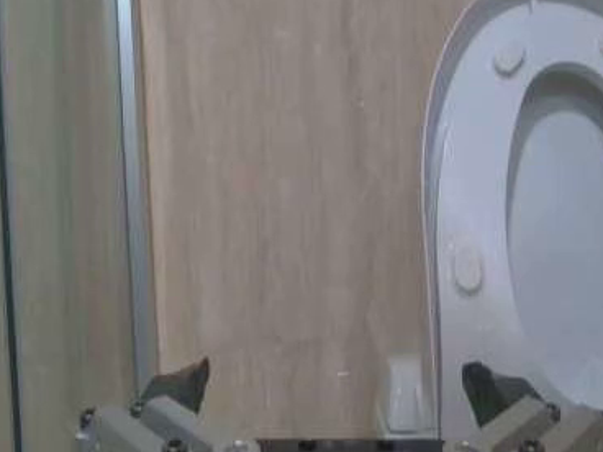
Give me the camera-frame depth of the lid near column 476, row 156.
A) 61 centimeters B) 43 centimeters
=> A
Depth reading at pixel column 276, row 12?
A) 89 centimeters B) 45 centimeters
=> A
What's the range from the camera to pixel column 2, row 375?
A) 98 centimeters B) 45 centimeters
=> B
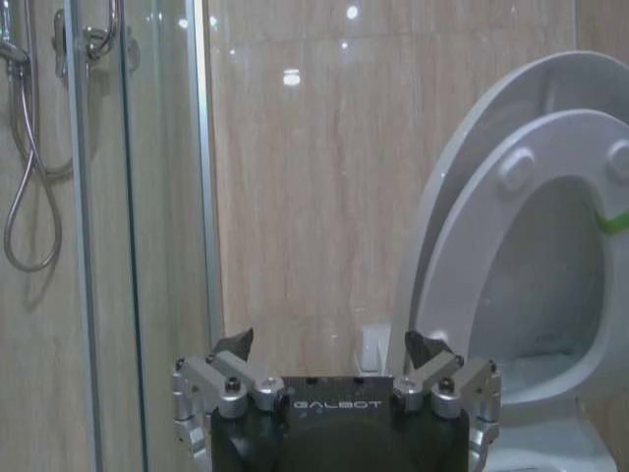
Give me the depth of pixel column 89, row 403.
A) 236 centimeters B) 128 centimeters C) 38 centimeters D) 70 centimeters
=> C
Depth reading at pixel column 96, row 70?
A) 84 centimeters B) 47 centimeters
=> B
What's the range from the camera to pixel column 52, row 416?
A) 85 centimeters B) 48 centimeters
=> A
